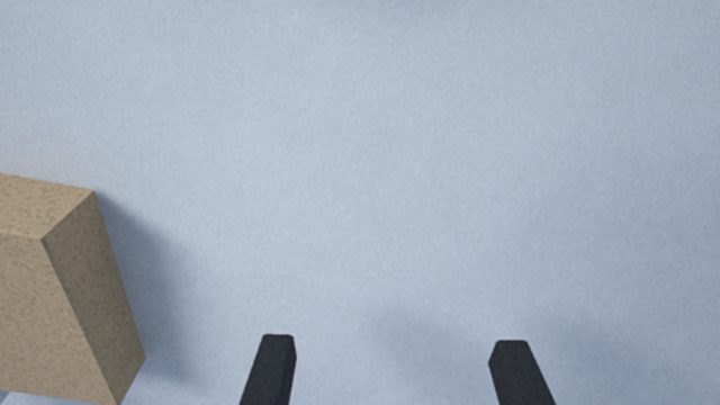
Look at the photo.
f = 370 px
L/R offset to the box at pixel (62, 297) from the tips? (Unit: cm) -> About 11.9 cm to the left, I think.
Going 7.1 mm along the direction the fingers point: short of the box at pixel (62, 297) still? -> yes
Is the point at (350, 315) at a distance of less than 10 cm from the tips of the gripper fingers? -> yes
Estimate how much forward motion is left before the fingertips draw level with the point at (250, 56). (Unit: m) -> About 0.042 m, forward only.
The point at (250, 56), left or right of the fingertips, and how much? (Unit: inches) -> About 1.7 in to the left, I think.
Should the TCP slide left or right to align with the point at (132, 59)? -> Left for the point at (132, 59).
